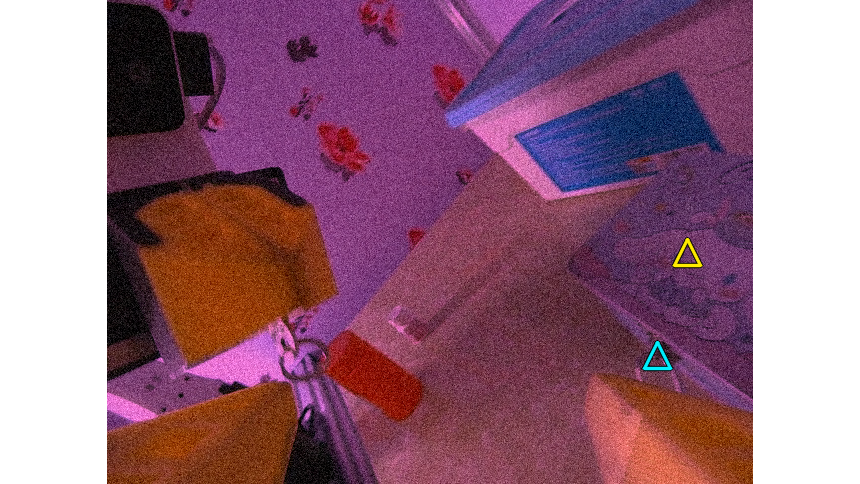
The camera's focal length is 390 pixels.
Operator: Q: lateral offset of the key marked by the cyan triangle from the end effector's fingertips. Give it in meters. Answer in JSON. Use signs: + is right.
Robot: {"right_m": 0.137}
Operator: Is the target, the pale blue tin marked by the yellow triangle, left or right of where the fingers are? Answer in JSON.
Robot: {"value": "right"}
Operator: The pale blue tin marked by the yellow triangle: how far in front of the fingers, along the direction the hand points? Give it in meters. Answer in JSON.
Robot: {"value_m": 0.141}
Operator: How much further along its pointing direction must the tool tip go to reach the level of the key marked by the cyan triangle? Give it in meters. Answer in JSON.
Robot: {"value_m": 0.121}
